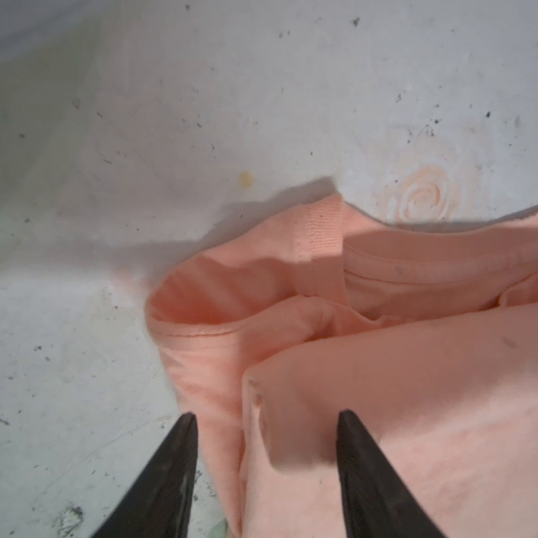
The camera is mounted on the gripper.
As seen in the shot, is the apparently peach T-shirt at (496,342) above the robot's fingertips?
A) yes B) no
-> A
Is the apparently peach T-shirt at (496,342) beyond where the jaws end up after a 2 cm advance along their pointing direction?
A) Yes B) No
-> A
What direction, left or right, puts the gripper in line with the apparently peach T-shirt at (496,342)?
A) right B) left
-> A
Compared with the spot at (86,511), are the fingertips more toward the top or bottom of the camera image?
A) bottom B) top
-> B
